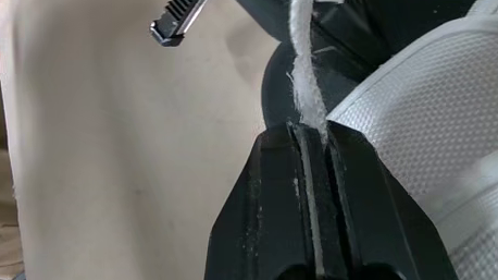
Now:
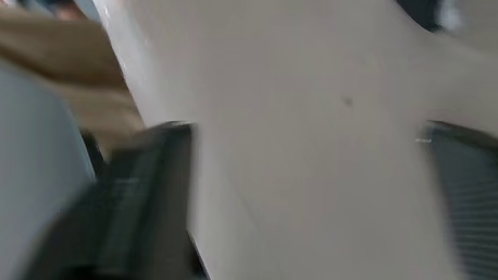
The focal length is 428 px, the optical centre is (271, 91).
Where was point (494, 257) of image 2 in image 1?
on the gripper
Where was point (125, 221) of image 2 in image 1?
on the gripper
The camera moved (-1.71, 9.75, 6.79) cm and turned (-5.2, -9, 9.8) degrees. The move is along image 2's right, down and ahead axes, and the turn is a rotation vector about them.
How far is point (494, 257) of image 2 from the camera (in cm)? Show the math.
In image 1: it moves with the camera, so can't triangulate
Estimated depth ~ 7.3 cm
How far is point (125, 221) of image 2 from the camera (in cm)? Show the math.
In image 1: it moves with the camera, so can't triangulate
Estimated depth ~ 6.0 cm
